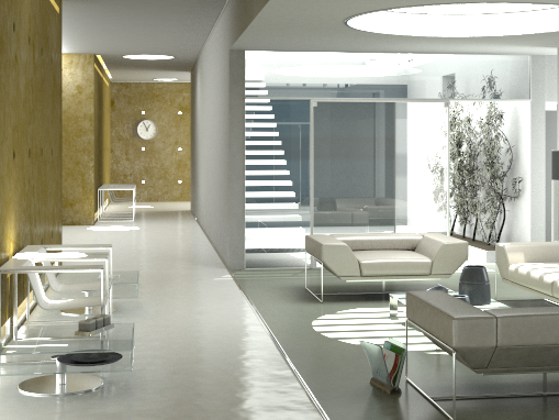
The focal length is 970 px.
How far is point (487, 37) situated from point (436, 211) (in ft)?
8.65

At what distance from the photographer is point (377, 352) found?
6.06 meters

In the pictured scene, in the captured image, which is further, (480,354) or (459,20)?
(459,20)

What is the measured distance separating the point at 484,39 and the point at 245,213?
3607 millimetres

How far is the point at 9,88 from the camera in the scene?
24.4ft

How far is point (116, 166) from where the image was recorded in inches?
1051

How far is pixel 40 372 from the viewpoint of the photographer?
5.84 m

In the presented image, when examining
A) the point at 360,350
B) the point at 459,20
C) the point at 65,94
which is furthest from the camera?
the point at 65,94

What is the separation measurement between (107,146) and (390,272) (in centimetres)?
1617

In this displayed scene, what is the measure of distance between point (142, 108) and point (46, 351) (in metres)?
21.3

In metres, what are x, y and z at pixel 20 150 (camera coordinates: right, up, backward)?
(-2.15, 0.50, -8.10)

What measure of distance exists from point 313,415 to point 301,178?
266 inches

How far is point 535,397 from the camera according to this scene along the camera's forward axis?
5900mm

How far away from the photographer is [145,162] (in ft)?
87.9

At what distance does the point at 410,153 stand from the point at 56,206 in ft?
14.3

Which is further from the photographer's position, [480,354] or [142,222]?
[142,222]

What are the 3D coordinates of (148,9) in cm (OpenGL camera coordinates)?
(-171, 262, -1261)

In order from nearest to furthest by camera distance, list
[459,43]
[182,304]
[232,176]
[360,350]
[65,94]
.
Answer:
1. [360,350]
2. [182,304]
3. [459,43]
4. [232,176]
5. [65,94]

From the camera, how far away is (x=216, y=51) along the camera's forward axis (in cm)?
1407

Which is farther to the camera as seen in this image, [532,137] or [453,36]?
[532,137]

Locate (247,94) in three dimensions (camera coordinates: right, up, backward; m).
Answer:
(-0.39, 1.43, -11.97)

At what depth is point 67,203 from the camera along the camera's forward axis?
1879 centimetres

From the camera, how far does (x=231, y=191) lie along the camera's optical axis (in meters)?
12.0
